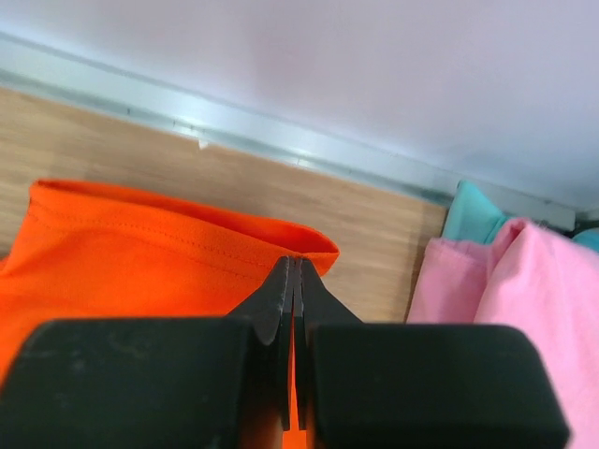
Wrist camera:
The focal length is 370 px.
closest to cam between pixel (x=416, y=210) and pixel (x=581, y=330)? pixel (x=581, y=330)
How far into the scene is the back wall rail at (x=235, y=131), counting from the camera? 0.257 m
The back wall rail at (x=235, y=131) is how far from pixel (x=355, y=299)? 0.145 m
What's the camera's distance to pixel (x=579, y=186)? 0.309 m
distance camera pixel (x=138, y=234) 0.193 m
Is pixel (x=355, y=299) less than 0.1 m out from the lens? Write 1 for yes and 0 for no. 0
Compute the norm of the vector from pixel (x=581, y=330) to pixel (x=579, y=186). 0.155 m
How far from the camera would you say pixel (x=482, y=54) is? 0.180 m
